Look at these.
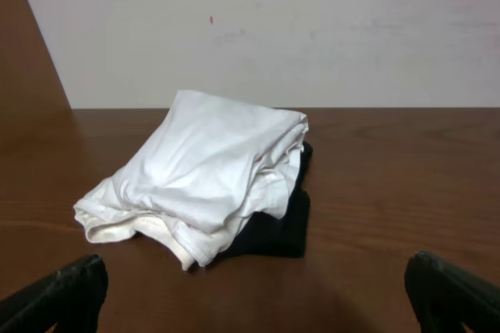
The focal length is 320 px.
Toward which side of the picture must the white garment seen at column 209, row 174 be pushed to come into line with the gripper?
right
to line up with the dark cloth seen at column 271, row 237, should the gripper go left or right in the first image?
right
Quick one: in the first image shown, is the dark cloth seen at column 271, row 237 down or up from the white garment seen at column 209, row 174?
down
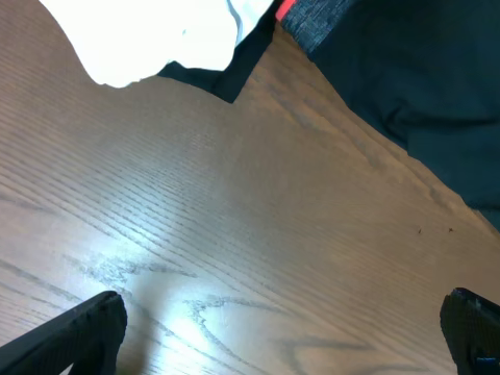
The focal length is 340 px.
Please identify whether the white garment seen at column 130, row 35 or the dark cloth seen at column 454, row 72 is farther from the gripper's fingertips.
dark cloth
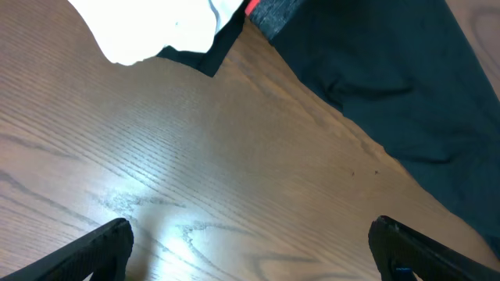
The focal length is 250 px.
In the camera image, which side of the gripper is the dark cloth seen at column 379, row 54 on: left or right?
right
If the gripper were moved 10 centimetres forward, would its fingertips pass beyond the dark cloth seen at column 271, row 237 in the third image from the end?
No
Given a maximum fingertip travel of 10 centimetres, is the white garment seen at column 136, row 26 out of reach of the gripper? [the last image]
Yes
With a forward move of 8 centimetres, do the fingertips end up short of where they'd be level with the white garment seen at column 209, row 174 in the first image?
Yes
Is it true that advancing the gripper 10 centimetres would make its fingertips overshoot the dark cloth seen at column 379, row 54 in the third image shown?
No
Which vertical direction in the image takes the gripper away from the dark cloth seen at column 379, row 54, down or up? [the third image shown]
down
